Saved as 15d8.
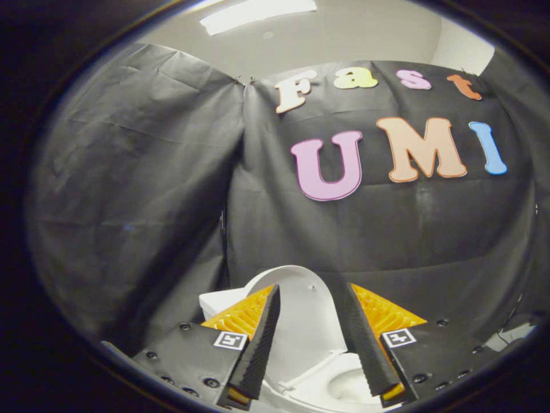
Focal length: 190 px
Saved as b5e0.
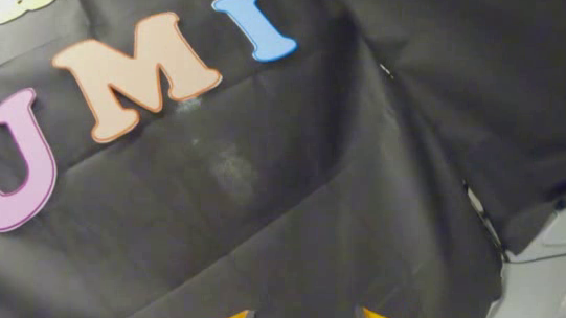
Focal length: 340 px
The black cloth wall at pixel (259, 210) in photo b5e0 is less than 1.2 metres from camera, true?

yes

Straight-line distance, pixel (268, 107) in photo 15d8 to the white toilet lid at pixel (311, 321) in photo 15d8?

about 1.125 metres

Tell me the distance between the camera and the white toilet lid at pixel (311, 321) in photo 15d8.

about 0.419 metres

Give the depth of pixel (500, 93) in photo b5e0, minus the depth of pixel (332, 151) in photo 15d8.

0.149 metres

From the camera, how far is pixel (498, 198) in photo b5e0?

about 0.934 metres

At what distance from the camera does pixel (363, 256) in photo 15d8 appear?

about 0.575 metres

